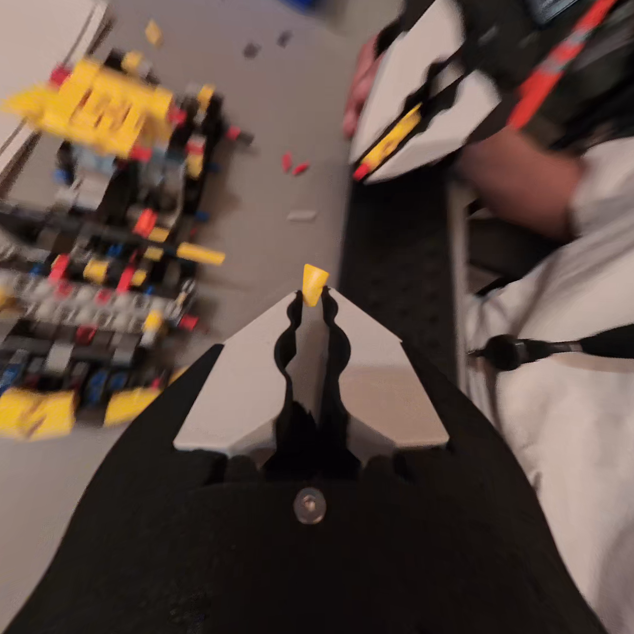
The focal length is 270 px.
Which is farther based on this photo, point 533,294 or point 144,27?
point 533,294

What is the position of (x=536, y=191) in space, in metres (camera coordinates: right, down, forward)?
(0.265, -0.152, 0.327)

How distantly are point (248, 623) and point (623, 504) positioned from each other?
0.861 ft

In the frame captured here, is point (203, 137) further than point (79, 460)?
Yes

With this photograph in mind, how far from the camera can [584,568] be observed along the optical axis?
175 mm

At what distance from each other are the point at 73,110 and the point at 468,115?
0.658 feet

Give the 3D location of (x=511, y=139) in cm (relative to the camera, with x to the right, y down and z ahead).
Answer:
(21.3, -19.4, 29.6)

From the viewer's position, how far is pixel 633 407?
19.1 cm

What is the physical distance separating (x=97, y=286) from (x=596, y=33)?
15.551 ft

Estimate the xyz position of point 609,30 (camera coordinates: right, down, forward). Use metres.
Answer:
(2.808, -2.743, 2.594)

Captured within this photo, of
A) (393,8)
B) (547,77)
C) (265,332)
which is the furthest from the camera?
(547,77)

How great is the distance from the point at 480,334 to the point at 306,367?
0.791ft

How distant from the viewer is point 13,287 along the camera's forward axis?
0.410 feet

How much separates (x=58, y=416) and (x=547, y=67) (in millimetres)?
2337

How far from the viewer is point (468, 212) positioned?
0.42 meters

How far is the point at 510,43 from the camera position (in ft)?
0.54

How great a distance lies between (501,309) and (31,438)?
0.41 meters

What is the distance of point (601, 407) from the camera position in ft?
0.66

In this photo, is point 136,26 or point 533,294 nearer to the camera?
point 136,26

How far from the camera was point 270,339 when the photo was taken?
9.6 cm

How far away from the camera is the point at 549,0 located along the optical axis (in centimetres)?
16.0

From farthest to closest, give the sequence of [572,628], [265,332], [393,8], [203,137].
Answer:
[393,8] > [203,137] > [265,332] > [572,628]

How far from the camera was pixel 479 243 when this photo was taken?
1.148ft
